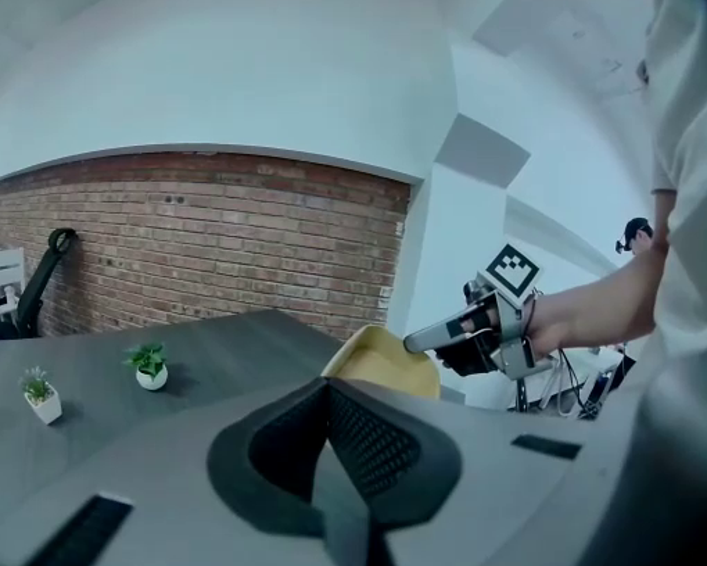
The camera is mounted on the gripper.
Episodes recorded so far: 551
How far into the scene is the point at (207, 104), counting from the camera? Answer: 0.569 metres
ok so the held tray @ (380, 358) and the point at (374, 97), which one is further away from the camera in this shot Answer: the point at (374, 97)
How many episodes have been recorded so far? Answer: 551 episodes.
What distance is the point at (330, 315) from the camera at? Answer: 0.991 metres
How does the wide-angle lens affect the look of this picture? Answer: It makes straight lines, such as the edges of the wall and ceiling, look curved and tilted.
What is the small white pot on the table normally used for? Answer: It is normally used for holding a plant.
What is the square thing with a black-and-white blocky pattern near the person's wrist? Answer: It is a printed visual marker, of the kind used by cameras for tracking.
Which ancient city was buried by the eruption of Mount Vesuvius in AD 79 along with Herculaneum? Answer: Pompeii was buried by that eruption.
